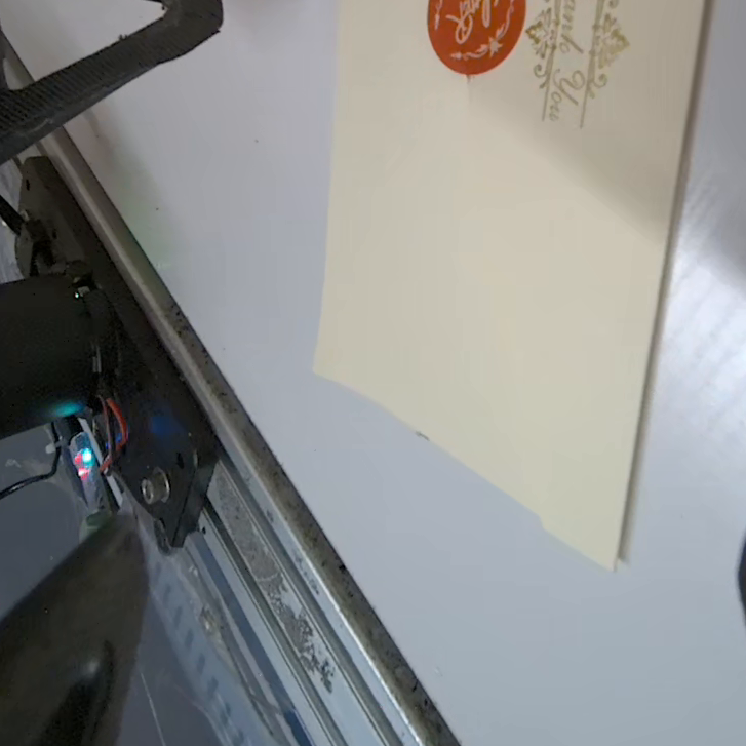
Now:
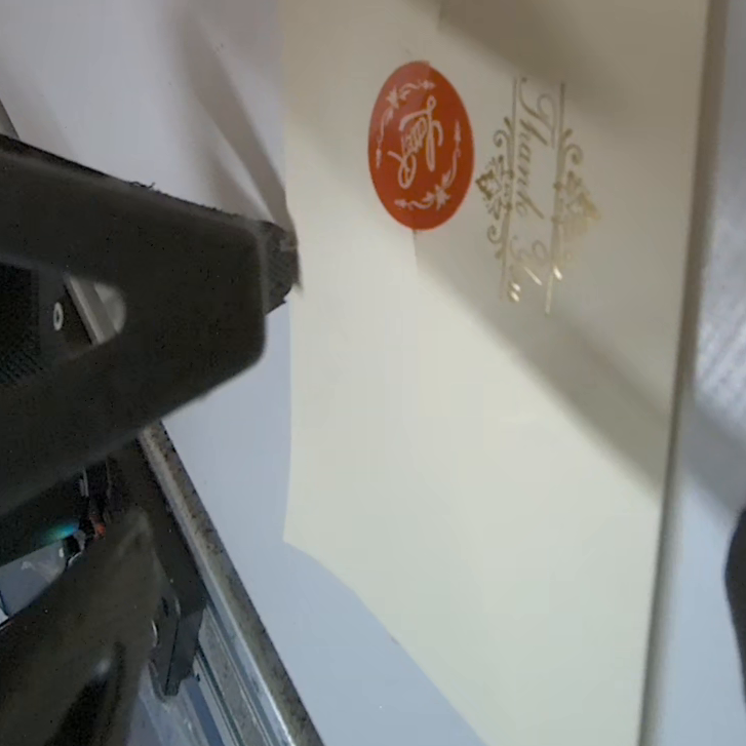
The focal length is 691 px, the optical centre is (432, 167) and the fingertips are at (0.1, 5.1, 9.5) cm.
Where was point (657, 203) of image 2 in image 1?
[675, 31]
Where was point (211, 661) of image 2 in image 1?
[221, 510]
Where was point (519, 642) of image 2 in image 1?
[535, 395]
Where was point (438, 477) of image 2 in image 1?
[473, 278]
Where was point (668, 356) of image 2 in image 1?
[676, 145]
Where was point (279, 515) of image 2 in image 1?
[307, 351]
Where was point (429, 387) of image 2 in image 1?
[471, 204]
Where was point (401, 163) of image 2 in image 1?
[459, 24]
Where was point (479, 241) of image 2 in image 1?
[526, 77]
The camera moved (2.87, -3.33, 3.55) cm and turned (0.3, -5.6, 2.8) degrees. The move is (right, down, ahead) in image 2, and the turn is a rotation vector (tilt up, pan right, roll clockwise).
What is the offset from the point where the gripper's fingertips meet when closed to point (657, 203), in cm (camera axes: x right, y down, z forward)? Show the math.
Same point in image 1: (675, 31)
Lens distortion: small, but non-square pixels can throw off triangulation
Estimated depth: about 10.0 cm
Right of the camera = (x - centre x) * depth / focal length = (657 - 432) * 10.0 / 691 = 3.3 cm
Down from the camera = (y - centre y) * depth / focal length = (203 - 167) * 10.0 / 691 = 0.5 cm
From the fingertips = (right, down, depth) - fingertips = (3.3, 0.5, 10.0) - (0.1, 5.1, 9.5) = (3.2, -4.6, 0.5) cm
If I closed now, would that point be between the fingertips? no
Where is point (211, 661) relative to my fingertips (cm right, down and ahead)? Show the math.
Same point in image 1: (221, 510)
Lens distortion: small
Corrected for the turn = (221, 510) rotated by (-0.3, 5.6, -2.8) degrees = (309, 515)
Disparity in y = 515 - 661 = -146 px
Pixels from centre = 515 - 167 = 348 px
Depth = (focal length * move down - pixels from centre * move ahead) / disparity = (691 * (-3.33) - 348 * 3.55) / (-146) = (-2301.03 - 1235.4) / (-146) = -3536.43 / (-146) = 24.2 cm
Right of the camera: about -7.8 cm
Down from the camera: about 16.2 cm
From the fingertips = (right, down, depth) - fingertips = (-7.8, 16.2, 24.2) - (0.1, 5.1, 9.5) = (-7.9, 11.1, 14.7) cm
If I closed now, would that point be between the fingertips? no
